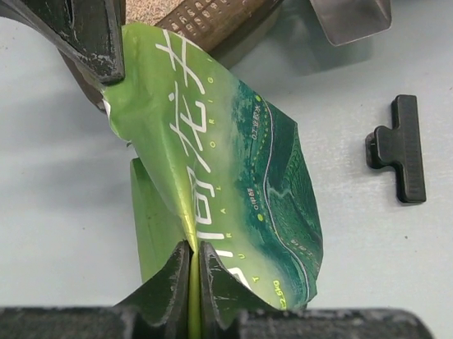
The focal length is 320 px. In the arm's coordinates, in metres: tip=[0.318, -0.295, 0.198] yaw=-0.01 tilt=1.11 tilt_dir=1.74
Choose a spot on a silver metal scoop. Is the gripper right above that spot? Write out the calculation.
Silver metal scoop: at (348, 20)
Where the gripper would land: (194, 237)
Error right in the image ≈ 0.101 m
Error up in the image ≈ 0.222 m
Image right, in the arm's axes = (cos(yaw), sin(yaw)) = (cos(-0.01), sin(-0.01)) = (1.000, -0.010)
Image up, in the arm's axes = (-sin(yaw), cos(yaw)) = (0.010, 1.000)
Move = error right * image right + error up * image up = 0.101 * (1.000, -0.010) + 0.222 * (0.010, 1.000) = (0.103, 0.221) m
Goal = tip + move = (0.318, -0.295) + (0.103, 0.221) = (0.421, -0.074) m
Length of the move = sqrt(0.103^2 + 0.221^2) = 0.244 m
Lined up (within 0.02 m)? 0.244 >= 0.02, so no
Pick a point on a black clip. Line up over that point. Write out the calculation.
Black clip: at (395, 148)
Where the gripper would land: (194, 237)
Error right in the image ≈ 0.128 m
Error up in the image ≈ 0.087 m
Image right, in the arm's axes = (cos(yaw), sin(yaw)) = (cos(-0.01), sin(-0.01)) = (1.000, -0.010)
Image up, in the arm's axes = (-sin(yaw), cos(yaw)) = (0.010, 1.000)
Move = error right * image right + error up * image up = 0.128 * (1.000, -0.010) + 0.087 * (0.010, 1.000) = (0.129, 0.086) m
Goal = tip + move = (0.318, -0.295) + (0.129, 0.086) = (0.447, -0.209) m
Length of the move = sqrt(0.129^2 + 0.086^2) = 0.155 m
Lined up already (within 0.02 m)? 0.155 >= 0.02, so no
